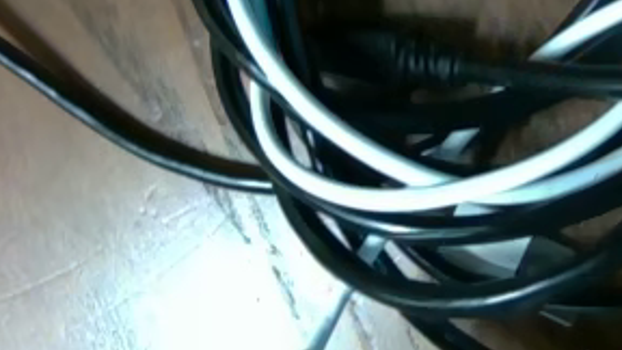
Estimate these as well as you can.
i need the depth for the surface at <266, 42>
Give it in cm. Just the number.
11
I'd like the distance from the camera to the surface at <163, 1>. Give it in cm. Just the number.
14
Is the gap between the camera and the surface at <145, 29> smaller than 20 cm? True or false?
true
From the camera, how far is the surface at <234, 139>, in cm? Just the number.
14
